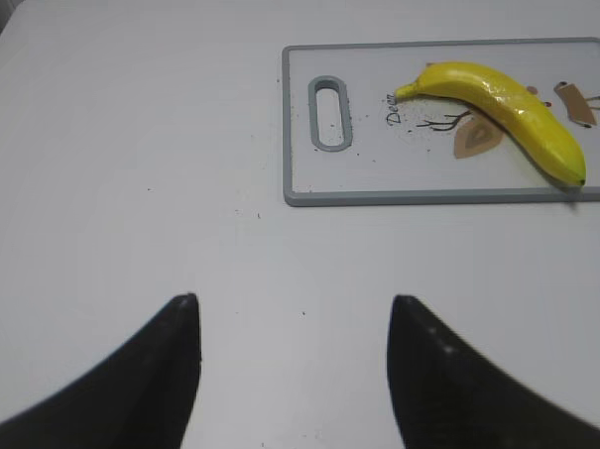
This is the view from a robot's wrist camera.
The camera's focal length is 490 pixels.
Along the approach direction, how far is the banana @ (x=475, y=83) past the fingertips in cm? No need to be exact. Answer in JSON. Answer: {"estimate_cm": 38}
